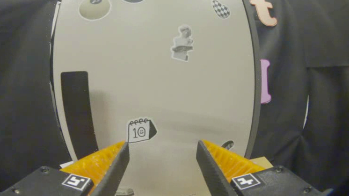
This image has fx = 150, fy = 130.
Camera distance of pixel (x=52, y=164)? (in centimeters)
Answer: Roughly 69.2 cm from the viewpoint.
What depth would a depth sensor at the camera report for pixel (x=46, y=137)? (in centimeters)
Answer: 69.6 cm.
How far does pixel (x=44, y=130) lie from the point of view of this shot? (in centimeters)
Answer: That's 69.9 cm.
